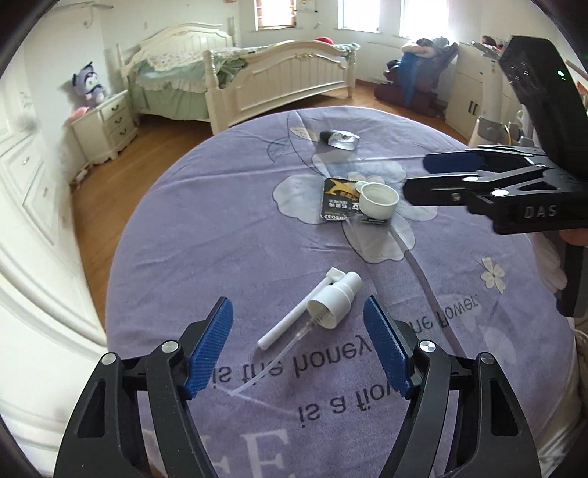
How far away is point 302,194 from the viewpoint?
0.716 ft

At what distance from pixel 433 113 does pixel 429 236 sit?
273.4cm

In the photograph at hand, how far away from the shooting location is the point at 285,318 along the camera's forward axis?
14.0 centimetres

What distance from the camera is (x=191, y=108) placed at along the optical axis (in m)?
1.26

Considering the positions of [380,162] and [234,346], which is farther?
[380,162]

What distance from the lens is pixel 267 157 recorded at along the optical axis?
0.26m

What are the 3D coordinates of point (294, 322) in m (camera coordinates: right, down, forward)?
(0.000, 0.049, 0.140)

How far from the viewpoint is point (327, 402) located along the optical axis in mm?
107

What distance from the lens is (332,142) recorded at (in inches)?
11.14

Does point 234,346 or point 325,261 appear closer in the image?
point 234,346

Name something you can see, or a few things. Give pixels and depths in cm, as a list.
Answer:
- white spray pump [333,302]: 13.3 cm

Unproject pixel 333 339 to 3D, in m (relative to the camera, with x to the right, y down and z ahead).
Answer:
(0.024, 0.059, 0.133)

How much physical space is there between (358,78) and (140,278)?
12.299ft

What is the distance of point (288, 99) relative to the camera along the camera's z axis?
1.56m

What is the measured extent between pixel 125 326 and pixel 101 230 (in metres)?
1.34

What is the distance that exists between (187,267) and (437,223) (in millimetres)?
232

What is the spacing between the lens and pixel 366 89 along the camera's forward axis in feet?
8.11

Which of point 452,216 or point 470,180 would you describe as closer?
point 470,180
